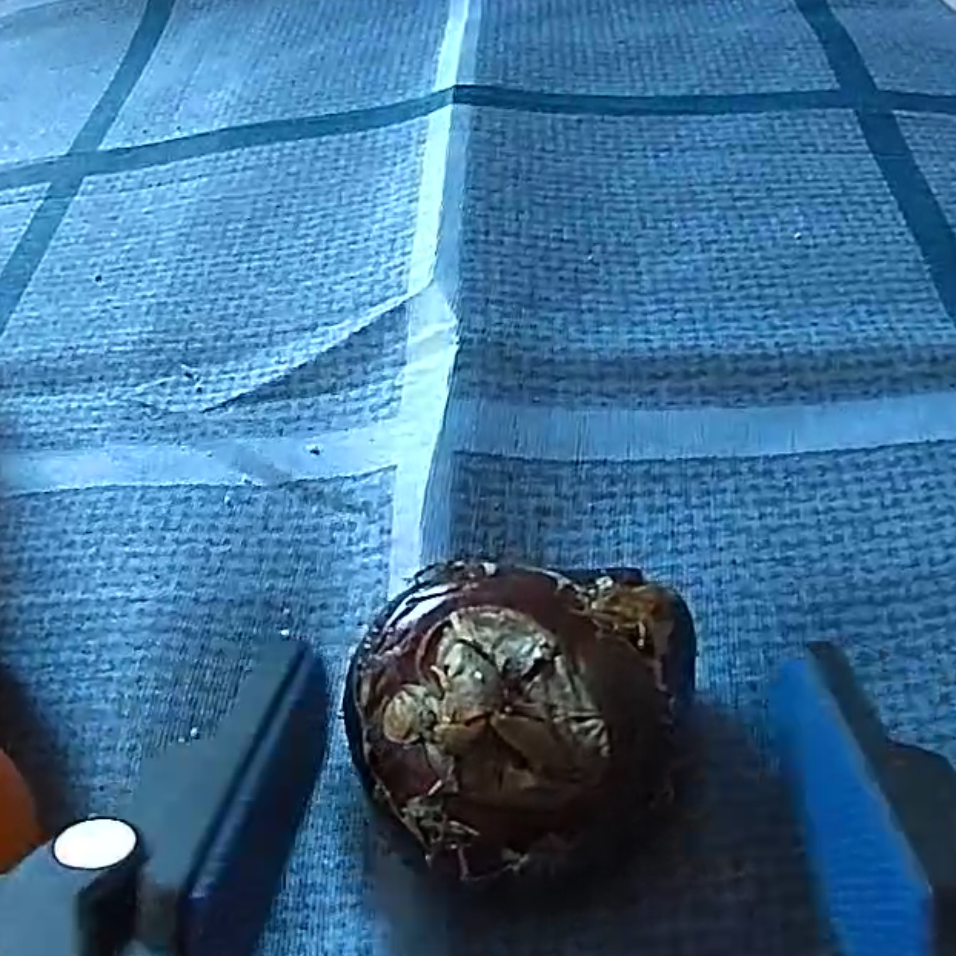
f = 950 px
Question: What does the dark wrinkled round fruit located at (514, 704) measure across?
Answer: 1.5 inches.

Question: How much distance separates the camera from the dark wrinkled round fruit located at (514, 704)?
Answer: 3.8 inches.

